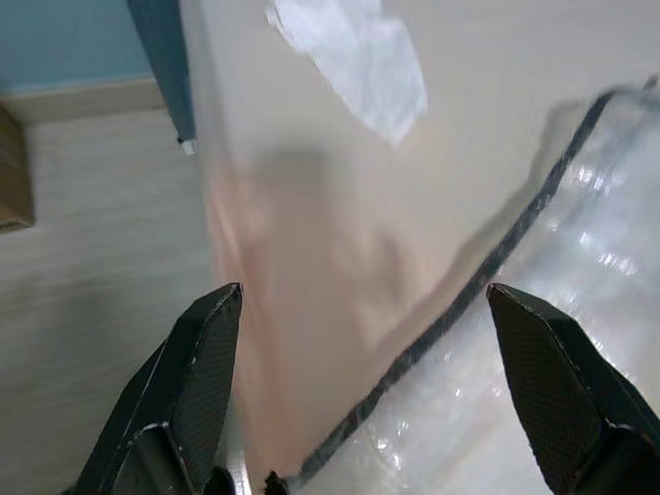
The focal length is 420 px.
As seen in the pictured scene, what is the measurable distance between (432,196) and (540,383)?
20.1 cm

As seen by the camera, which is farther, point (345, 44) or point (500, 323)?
point (345, 44)

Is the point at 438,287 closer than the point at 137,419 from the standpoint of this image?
No

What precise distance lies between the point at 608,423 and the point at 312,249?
0.189 meters

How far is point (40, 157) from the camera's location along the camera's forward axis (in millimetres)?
799

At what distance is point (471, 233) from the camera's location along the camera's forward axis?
0.261 metres

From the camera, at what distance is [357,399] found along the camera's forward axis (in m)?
0.198

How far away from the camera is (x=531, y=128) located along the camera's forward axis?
0.318 meters

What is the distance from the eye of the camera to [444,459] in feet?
0.594

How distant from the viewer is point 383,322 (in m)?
0.225

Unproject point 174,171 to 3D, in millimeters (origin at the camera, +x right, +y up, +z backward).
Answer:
(-303, 139, -818)

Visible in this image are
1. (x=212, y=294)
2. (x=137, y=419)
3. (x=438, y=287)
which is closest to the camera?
(x=137, y=419)

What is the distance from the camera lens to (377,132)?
29.5 cm

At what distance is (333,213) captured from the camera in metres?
0.258

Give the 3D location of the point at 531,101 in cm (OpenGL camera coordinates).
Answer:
(16.4, 11.4, -33.5)

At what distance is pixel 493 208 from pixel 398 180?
0.065 m

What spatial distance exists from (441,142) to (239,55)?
0.543 feet

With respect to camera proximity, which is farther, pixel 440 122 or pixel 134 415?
pixel 440 122

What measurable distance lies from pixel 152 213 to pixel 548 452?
2.680 feet

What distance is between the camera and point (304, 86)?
30.5cm

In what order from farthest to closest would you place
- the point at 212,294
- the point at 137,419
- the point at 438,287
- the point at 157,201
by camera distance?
the point at 157,201 > the point at 438,287 > the point at 212,294 > the point at 137,419

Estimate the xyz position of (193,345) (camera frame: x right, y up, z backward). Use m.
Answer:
(-0.025, -0.019, -0.078)

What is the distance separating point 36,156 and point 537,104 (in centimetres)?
86.6
